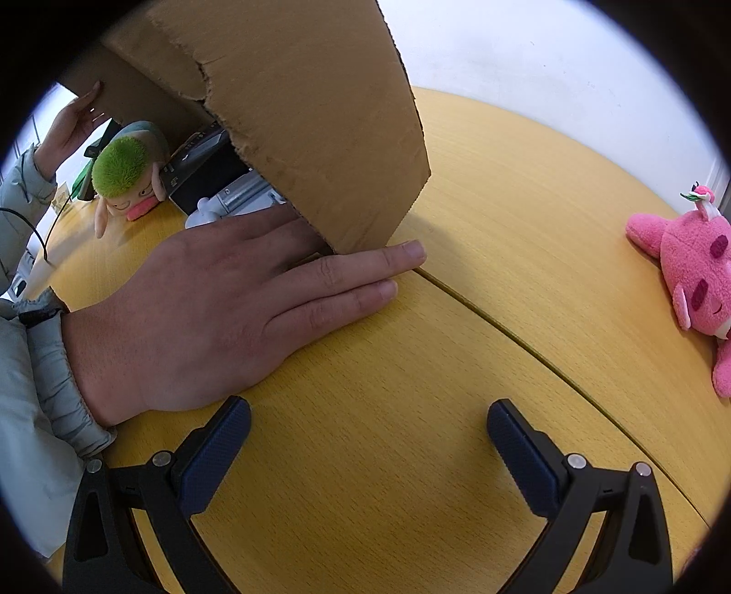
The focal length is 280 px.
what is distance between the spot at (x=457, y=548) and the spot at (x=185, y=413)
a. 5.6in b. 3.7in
a
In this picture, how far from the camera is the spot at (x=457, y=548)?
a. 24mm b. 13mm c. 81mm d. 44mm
c
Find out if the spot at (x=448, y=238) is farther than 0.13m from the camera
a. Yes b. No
a
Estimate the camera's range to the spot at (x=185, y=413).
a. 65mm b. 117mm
b
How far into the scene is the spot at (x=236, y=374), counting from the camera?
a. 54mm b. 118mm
b
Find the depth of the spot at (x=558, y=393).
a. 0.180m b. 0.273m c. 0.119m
c
